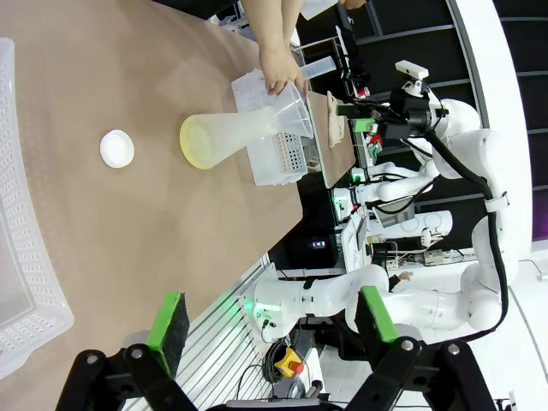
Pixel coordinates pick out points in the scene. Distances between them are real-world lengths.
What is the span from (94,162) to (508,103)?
202.39 inches

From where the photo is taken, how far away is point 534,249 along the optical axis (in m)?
3.999

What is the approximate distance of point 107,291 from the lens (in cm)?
35.5

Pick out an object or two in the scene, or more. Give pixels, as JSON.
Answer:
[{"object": "flask", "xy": [229, 138]}]

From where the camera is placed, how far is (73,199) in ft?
1.075

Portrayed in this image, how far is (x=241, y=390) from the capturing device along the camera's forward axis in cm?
79.7

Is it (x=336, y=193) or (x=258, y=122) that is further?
(x=336, y=193)

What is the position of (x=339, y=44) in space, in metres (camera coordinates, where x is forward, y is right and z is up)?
(3.833, 0.931, 2.316)

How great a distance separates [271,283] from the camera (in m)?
0.933

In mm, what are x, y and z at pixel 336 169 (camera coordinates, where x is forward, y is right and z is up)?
(2056, 434, 283)

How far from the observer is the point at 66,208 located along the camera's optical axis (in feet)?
1.043

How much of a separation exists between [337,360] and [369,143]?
2.796 m

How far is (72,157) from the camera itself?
33.1cm

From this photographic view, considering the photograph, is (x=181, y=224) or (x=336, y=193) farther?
(x=336, y=193)

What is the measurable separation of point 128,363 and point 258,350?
90.5cm

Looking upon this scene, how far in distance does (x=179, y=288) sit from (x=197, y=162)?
9.12 inches

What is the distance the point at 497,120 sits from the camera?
3.654 meters

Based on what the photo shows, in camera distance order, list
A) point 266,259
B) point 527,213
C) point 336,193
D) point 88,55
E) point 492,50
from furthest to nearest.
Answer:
point 527,213 > point 492,50 > point 336,193 > point 266,259 > point 88,55
